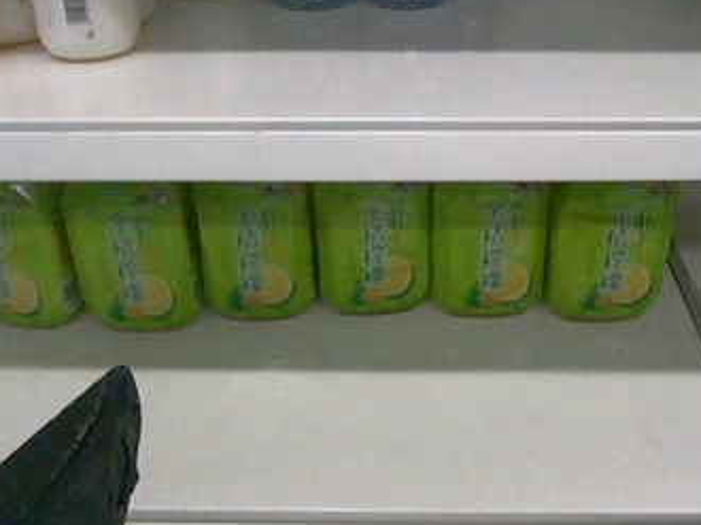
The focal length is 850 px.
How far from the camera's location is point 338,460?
0.626 meters

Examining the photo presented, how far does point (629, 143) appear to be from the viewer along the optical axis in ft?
1.529

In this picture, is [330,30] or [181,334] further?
[181,334]

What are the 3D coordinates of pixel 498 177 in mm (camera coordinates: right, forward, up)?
(85, 480, 49)

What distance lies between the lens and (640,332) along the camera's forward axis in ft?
2.357

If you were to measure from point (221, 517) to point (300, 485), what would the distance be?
5.7cm

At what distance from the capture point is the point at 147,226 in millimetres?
681

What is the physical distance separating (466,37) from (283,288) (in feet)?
0.874

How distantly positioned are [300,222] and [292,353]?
11.0cm

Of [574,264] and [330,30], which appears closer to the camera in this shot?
[330,30]

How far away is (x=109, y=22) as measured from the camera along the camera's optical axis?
0.544 meters

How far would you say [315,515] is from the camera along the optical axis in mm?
597

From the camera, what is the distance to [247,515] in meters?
0.599

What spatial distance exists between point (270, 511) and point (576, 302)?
0.306 meters

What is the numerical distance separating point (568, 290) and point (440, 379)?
13.5 centimetres

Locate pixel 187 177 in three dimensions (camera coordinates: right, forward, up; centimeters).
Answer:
(-9.2, 48.7, 4.9)

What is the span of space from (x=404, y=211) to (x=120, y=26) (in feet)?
0.863

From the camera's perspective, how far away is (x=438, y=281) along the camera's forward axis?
731 mm

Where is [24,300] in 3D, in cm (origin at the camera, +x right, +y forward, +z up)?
(-27.2, 73.1, -3.1)

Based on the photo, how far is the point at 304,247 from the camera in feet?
2.341

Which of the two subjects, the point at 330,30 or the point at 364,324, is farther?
the point at 364,324
